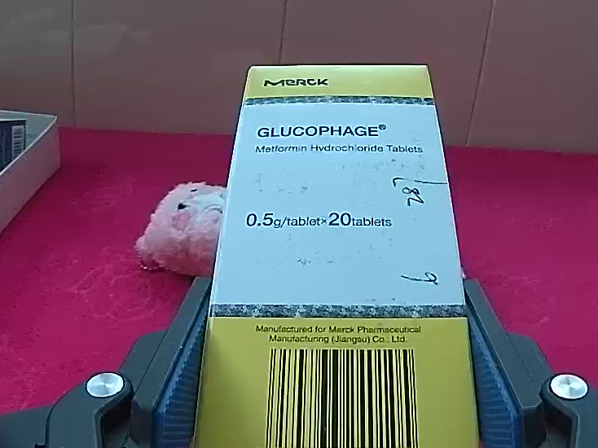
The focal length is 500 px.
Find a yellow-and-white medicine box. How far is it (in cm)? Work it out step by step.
Location: (340, 242)
Edges: (213, 271), (462, 271)
Apparent size = 462 - 213 = 249 px
Actual size ≈ 5.5 cm
Depth = focal length * actual size / apparent size = 500 * 5.5 / 249 = 11.0 cm
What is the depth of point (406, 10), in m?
0.439
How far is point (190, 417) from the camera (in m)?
0.084
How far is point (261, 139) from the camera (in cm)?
13.2
